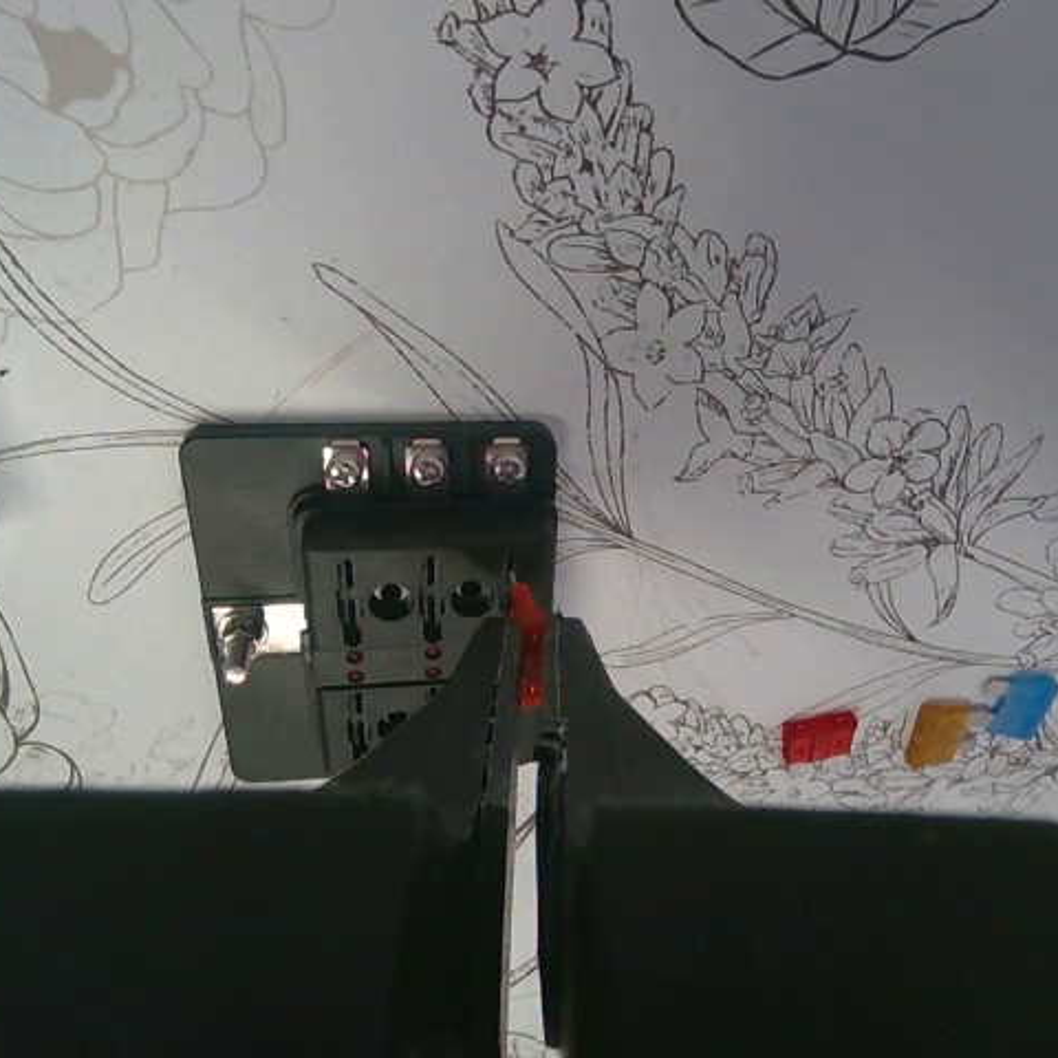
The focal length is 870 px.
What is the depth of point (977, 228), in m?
0.165
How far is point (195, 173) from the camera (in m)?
0.141
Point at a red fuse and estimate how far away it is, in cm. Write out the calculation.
Position in the image: (825, 737)
Opposite edges: (784, 745), (853, 730)
Size in the image = √((853 − 784)² + (745 − 730)²) = 71 px
Physical size ≈ 1.8 cm
Distance from the camera = focal length × physical size ÷ size in the image = 870 × 1.8 ÷ 71 = 22.1 cm
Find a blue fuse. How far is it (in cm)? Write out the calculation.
Position in the image: (1030, 695)
Opposite edges: (1008, 734), (1039, 673)
Size in the image = √((1039 − 1008)² + (734 − 673)²) = 68 px
Physical size ≈ 1.9 cm
Distance from the camera = focal length × physical size ÷ size in the image = 870 × 1.9 ÷ 68 = 24.3 cm
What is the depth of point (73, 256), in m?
0.144
